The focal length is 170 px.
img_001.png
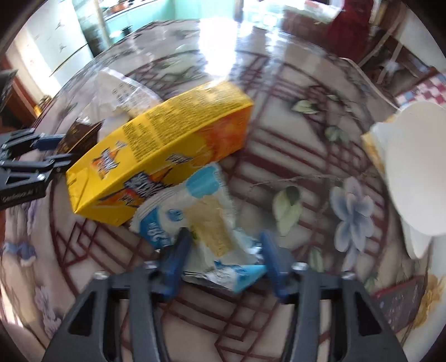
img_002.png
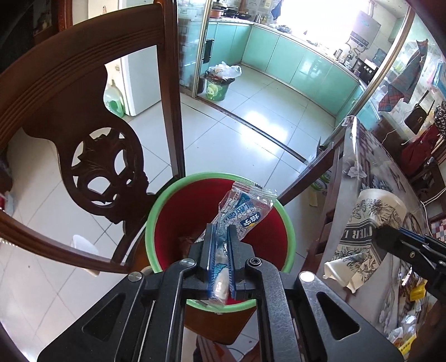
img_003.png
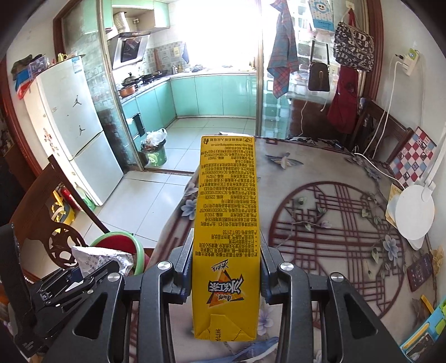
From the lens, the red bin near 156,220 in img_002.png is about 252 mm away.
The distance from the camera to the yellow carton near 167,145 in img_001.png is 88 mm.
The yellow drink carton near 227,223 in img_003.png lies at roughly 95 mm from the camera.
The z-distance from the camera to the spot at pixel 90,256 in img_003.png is 145 mm.
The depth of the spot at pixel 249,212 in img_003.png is 97 mm.
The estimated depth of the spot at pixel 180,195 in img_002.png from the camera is 302 mm.
